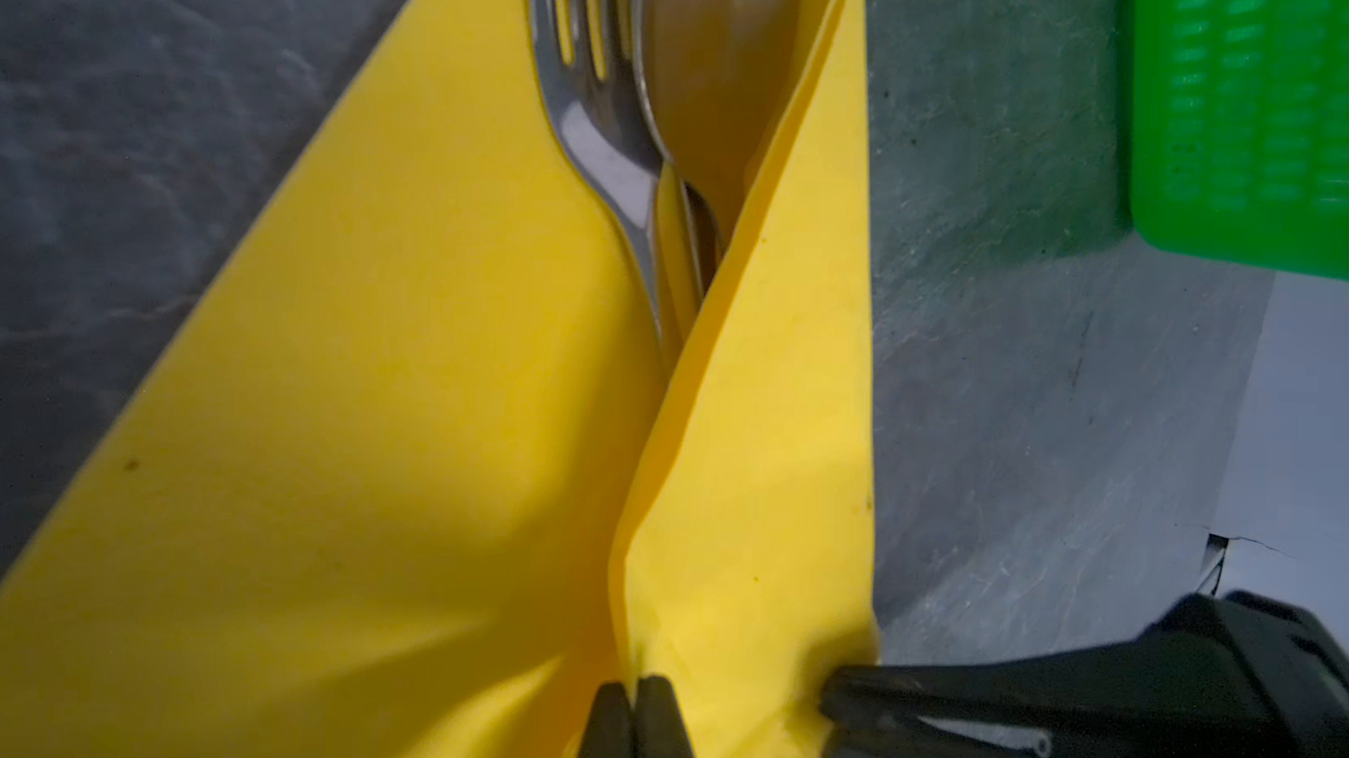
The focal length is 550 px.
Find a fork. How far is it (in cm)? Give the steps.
Position in the image: (593, 105)
Edge pixels: (559, 142), (646, 124)
Size in pixels = √((646 − 559)² + (142 − 124)²) = 89 px
Real size ≈ 1.5 cm
Depth = focal length × real size / size in pixels = 550 × 1.5 / 89 = 9.3 cm
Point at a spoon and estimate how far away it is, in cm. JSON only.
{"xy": [713, 6], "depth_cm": 8.7}
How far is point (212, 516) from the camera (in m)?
0.07
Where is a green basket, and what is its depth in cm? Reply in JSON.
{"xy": [1262, 162], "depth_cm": 17.4}
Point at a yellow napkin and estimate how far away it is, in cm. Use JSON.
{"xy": [267, 682], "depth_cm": 8.0}
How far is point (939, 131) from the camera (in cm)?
14.5
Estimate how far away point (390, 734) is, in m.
0.09
